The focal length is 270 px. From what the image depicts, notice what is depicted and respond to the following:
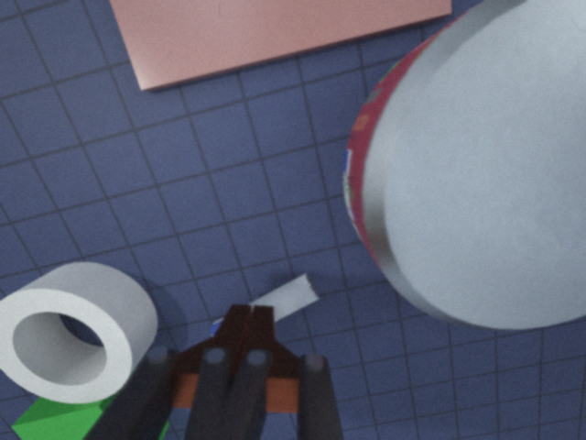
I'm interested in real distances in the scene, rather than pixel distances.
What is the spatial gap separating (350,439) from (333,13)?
0.179 meters

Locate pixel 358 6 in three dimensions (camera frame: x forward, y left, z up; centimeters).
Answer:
(7.7, -1.9, 6.0)

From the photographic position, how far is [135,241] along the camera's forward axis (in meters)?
0.103

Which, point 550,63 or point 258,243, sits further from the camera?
point 258,243

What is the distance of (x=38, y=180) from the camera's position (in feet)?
0.314

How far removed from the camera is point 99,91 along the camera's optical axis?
8.7cm

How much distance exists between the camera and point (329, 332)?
115 mm

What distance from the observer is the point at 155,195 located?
97mm

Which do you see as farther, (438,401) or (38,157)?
(438,401)

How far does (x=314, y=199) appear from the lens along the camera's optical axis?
0.098 metres

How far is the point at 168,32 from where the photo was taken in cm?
7.9

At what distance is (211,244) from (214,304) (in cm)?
2.7

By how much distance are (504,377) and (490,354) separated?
1.6 centimetres

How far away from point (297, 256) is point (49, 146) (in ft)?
0.308

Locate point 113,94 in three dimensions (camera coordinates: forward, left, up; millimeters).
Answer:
(87, 58, 40)

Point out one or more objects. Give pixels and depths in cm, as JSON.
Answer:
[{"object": "battery", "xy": [286, 298], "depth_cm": 9.9}, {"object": "can", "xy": [480, 168], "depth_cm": 6.0}]

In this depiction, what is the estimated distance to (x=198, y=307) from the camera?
0.366 feet

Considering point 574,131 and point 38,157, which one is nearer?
point 574,131
